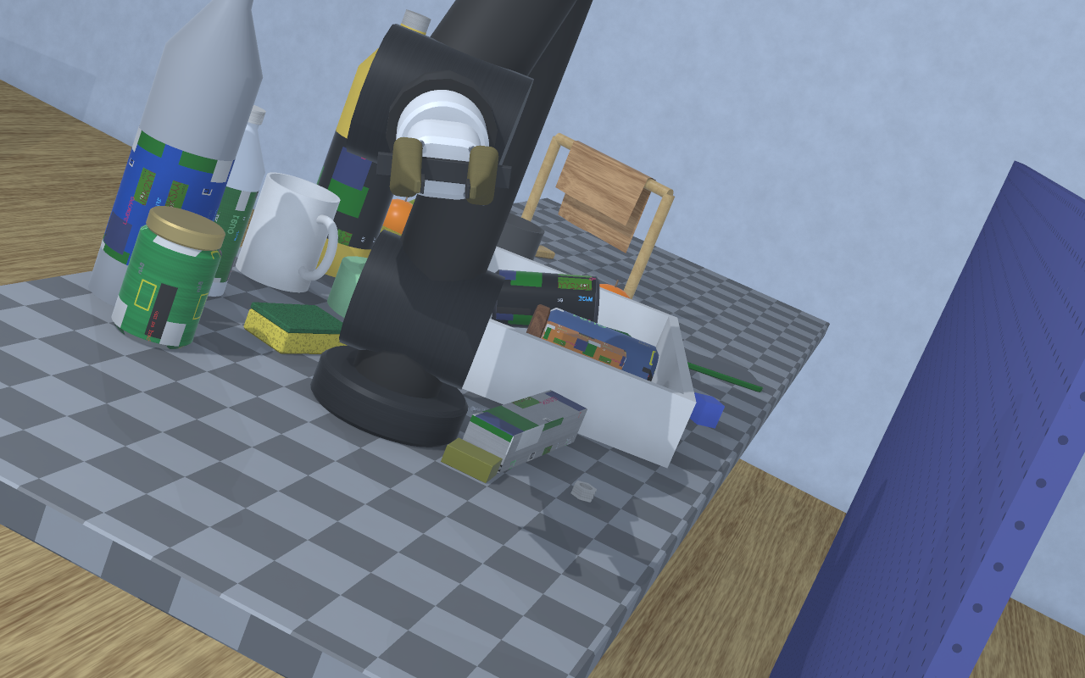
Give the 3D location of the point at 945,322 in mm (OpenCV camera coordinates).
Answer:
(655, -27, 2359)

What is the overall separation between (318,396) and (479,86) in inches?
12.94

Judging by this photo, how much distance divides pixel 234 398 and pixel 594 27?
10.777 ft

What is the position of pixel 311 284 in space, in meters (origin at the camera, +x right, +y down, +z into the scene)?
(-0.256, -0.061, 1.611)

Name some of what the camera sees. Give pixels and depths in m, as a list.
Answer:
- jar [169,278]: 1.215 m
- block [471,460]: 1.233 m

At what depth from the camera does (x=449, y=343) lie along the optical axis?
48.49 inches

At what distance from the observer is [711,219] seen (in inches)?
165.79

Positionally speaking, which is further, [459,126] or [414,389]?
[414,389]

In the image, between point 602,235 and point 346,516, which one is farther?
point 602,235

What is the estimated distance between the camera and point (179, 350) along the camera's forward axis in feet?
4.113

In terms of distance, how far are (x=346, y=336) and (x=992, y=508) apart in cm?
62.2

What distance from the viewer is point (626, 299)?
180.9 cm

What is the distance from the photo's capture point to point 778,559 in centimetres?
351.9

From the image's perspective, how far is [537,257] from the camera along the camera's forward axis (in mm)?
2249

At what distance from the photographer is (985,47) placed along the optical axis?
3.875 meters

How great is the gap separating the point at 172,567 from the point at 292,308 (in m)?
0.534

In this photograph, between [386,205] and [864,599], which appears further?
[386,205]

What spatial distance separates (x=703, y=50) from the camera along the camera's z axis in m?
4.181
